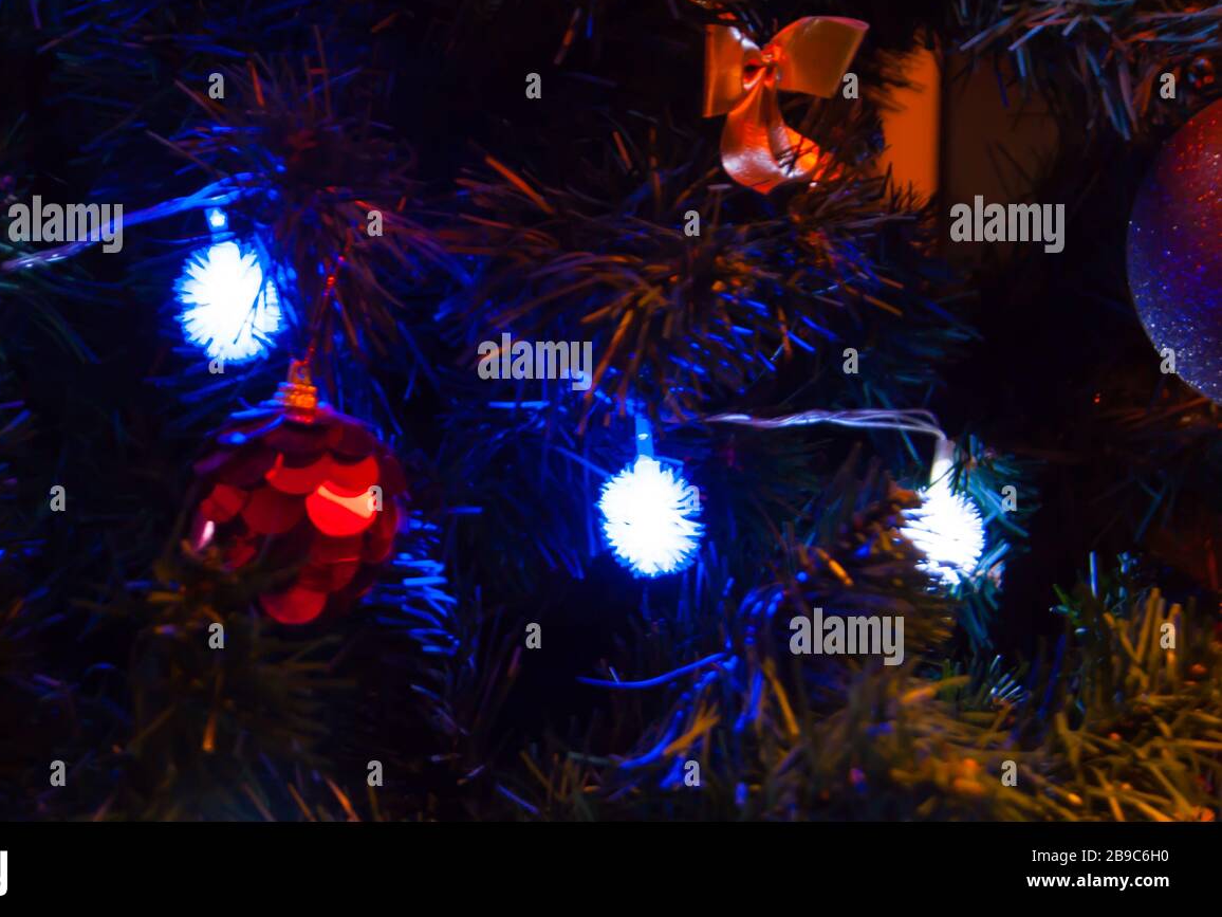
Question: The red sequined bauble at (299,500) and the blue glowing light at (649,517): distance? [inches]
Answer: 4.3 in.

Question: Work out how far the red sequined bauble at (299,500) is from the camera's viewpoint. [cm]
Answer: 39.0 cm.

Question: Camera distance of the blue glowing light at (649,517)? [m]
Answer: 0.444 m.

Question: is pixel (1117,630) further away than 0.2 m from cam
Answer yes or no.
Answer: Yes.

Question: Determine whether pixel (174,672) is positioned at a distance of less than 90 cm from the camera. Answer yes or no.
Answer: Yes.

